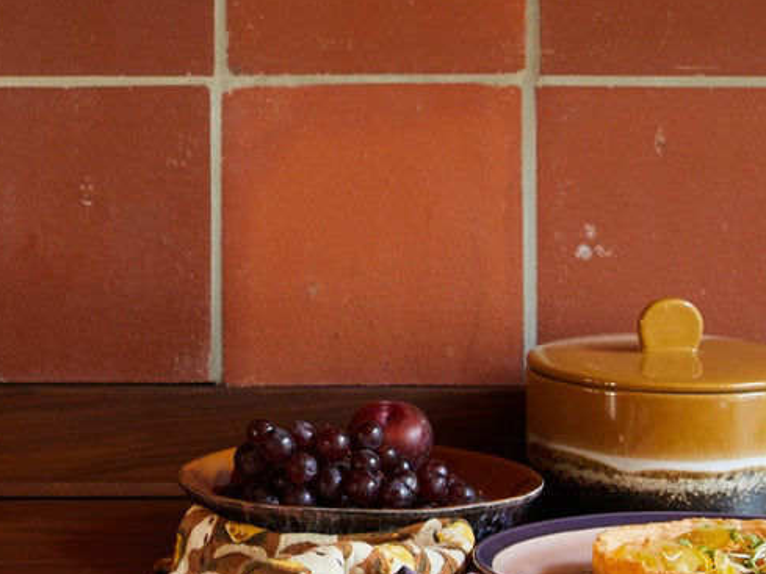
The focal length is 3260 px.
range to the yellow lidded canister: 1.8 m.
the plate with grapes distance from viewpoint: 1.7 m.
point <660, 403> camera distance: 1.8 m.
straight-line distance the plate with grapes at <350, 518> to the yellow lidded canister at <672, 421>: 0.2 m.
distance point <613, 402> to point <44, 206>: 0.4 m.
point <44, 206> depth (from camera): 2.0 m.
